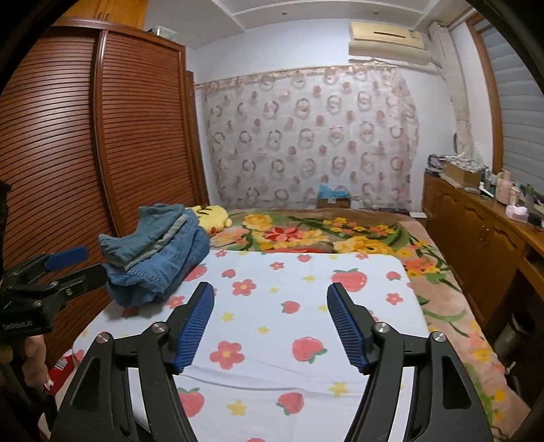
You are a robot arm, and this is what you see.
(1) Distance of point 389,162 from the lens? (Unit: meters) Just the number.
Solution: 1.77
(2) Work out how far point 188,132 is from the camera's viewpoint. (Unit: meters) Just the number.
Solution: 1.20
(3) How far off is point 295,85 from whoever took this picture? (Unit: meters) Just the number.
Solution: 1.69
